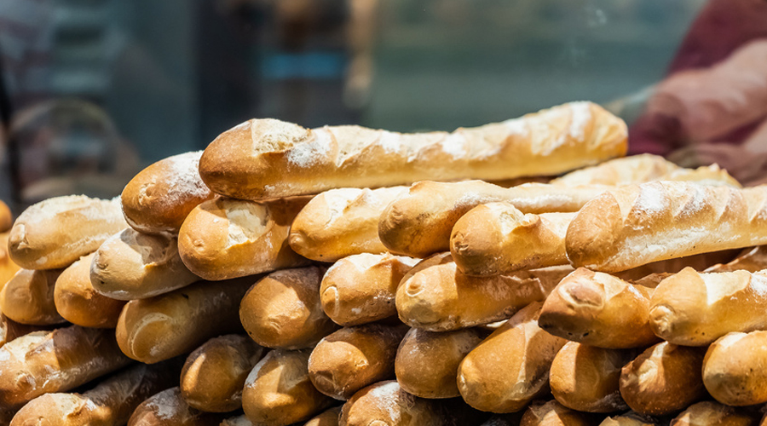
Input: Which has the larger distance to the camera, the surface at (577, 162) or the surface at (260, 129)?
Output: surface at (577, 162)
Input: How far does the camera sit from the baguette located at (407, 157), in inches? Digits only.
Output: 36.4
Input: Is the gap between the camera and the surface at (164, 301) smaller than 10 in? Return a boolean.
Output: False
Input: Need depth of the surface at (424, 215) from the camera. Answer in inches. Digits only.
Output: 31.0
Input: How far off is the baguette located at (407, 157) from the surface at (424, 215), in inches? Digits only.
Output: 5.9
Input: What's the straight distance from the surface at (164, 301) over to the surface at (260, 129), in inches? Digits only.
Output: 7.1
